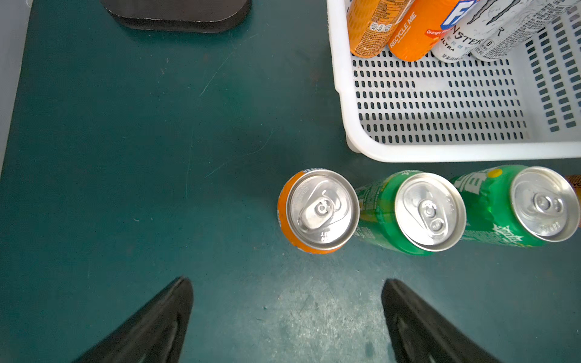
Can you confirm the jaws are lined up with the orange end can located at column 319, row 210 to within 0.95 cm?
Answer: nope
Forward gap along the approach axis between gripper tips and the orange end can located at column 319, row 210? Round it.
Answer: 6 cm more.
